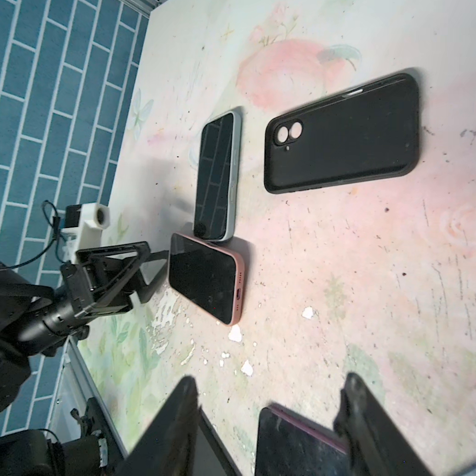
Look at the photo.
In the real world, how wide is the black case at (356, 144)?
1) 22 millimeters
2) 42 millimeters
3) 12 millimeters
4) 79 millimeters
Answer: 4
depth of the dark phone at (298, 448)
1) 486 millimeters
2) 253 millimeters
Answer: 2
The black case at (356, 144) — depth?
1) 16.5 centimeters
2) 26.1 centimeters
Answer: 2
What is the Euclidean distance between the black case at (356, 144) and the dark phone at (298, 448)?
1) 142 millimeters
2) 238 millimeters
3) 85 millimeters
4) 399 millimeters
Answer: 2
